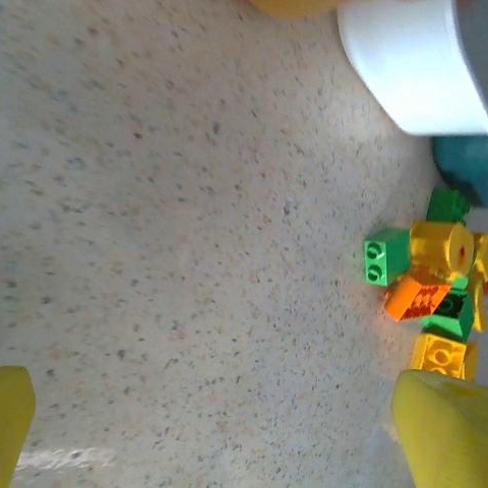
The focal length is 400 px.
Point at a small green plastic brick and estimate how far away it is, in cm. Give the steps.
Location: (387, 246)
Endpoints: (386, 229), (386, 285)
Size in the image = 285 − 229 = 56 px
True size ≈ 4.1 cm
Distance = focal length × true size / size in the image = 400 × 4.1 / 56 = 29.3 cm
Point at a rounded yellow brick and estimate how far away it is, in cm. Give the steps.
Location: (442, 248)
Endpoints: (442, 223), (442, 275)
Size in the image = 275 − 223 = 52 px
True size ≈ 4.1 cm
Distance = focal length × true size / size in the image = 400 × 4.1 / 52 = 31.5 cm
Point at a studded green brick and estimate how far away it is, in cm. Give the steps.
Location: (446, 207)
Endpoints: (429, 204), (469, 207)
Size in the image = √((469 − 429)² + (207 − 204)²) = 40 px
True size ≈ 3.5 cm
Distance = focal length × true size / size in the image = 400 × 3.5 / 40 = 35.0 cm
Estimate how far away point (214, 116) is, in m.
0.176
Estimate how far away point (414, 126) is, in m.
0.269
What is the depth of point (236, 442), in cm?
20.6
